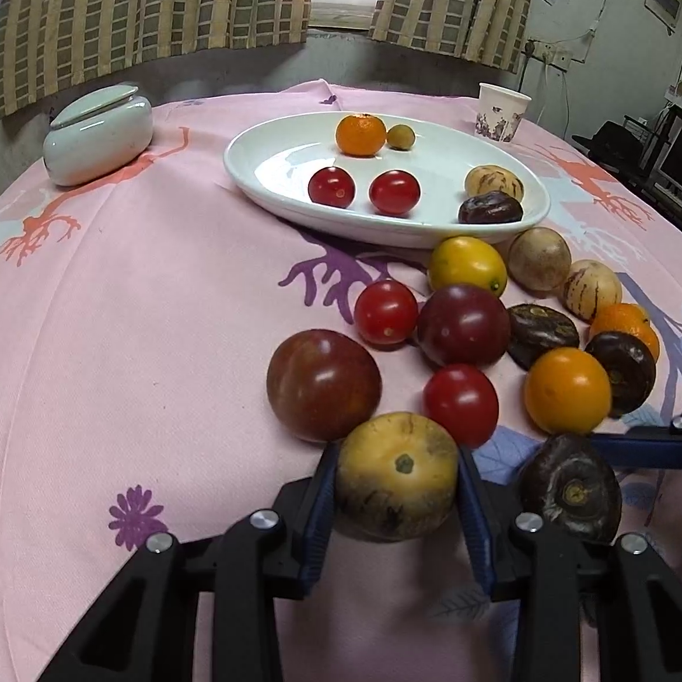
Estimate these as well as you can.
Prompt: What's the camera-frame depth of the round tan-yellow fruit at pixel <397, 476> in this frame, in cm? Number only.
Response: 9.8

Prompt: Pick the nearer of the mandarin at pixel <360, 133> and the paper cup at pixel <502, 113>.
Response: mandarin

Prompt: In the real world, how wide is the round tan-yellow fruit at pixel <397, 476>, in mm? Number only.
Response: 36

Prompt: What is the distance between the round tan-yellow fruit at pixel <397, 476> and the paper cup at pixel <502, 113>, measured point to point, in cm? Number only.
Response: 46.8

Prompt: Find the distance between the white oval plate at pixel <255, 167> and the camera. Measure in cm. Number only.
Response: 23.2

